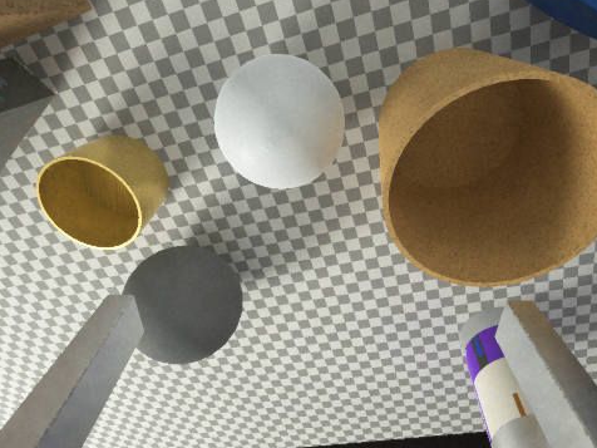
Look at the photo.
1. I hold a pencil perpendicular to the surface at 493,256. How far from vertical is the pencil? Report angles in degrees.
88
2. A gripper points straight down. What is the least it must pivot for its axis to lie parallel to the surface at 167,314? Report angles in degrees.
55
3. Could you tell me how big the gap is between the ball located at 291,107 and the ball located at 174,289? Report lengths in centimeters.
5.9
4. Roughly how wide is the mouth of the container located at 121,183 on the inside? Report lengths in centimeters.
4.9
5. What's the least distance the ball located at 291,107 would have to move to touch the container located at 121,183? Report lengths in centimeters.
4.9
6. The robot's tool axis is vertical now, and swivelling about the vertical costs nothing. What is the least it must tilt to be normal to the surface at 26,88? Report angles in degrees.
90
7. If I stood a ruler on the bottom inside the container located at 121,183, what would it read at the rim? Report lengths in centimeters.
3.0
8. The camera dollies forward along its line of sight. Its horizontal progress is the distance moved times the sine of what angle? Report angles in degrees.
31
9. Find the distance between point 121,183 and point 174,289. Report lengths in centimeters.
7.1
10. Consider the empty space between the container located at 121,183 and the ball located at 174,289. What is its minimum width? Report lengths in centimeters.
1.4
